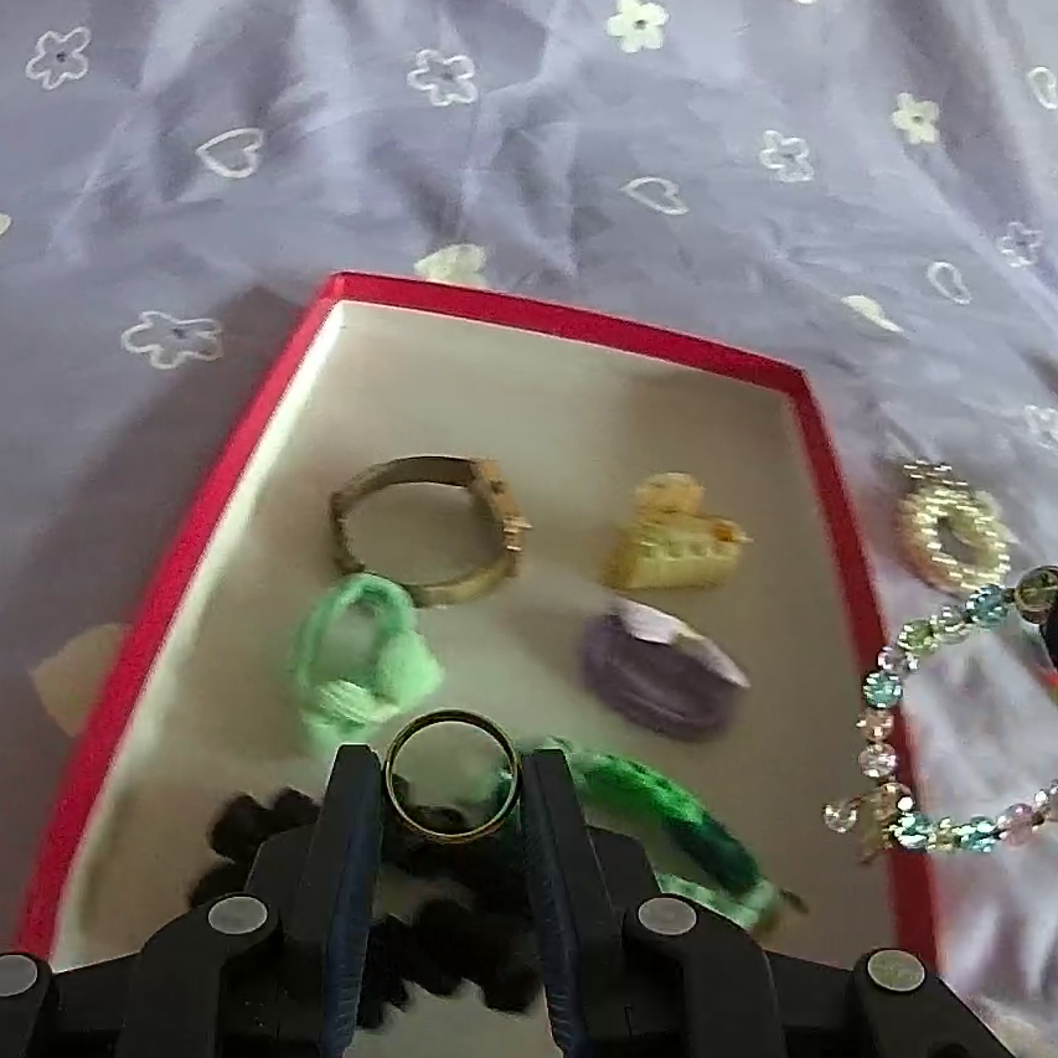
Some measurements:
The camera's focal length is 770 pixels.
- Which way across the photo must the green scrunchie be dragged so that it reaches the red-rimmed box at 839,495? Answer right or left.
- right
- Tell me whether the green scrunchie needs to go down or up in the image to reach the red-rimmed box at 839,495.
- up
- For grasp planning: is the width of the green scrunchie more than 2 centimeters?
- yes
